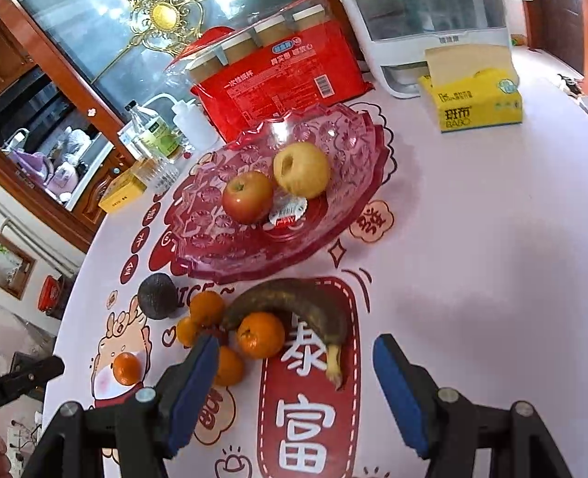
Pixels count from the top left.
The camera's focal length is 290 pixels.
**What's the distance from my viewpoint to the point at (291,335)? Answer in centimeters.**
~26.2 centimeters

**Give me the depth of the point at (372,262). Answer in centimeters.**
~27.0 centimeters

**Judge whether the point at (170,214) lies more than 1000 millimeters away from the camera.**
no

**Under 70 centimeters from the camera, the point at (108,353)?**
yes

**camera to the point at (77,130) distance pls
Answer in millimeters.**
~1360 millimeters

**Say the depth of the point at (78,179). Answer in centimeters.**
~126.1 centimeters

